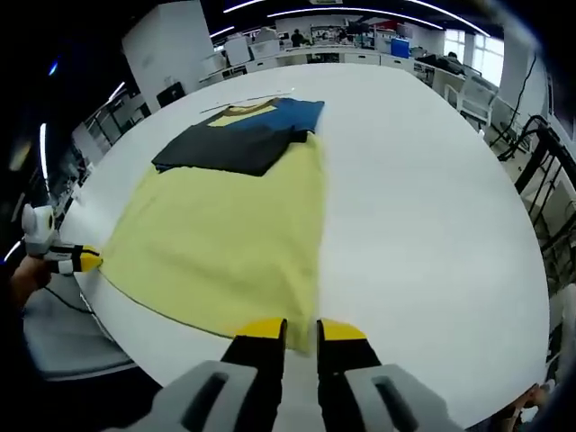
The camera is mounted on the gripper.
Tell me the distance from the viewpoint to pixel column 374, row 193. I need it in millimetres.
171 millimetres
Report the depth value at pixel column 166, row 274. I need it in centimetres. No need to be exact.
16 centimetres
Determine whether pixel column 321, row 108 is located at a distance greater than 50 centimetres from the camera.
no
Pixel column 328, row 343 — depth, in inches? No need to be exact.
3 inches
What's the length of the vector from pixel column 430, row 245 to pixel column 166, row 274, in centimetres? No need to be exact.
25 centimetres
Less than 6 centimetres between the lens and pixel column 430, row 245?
no
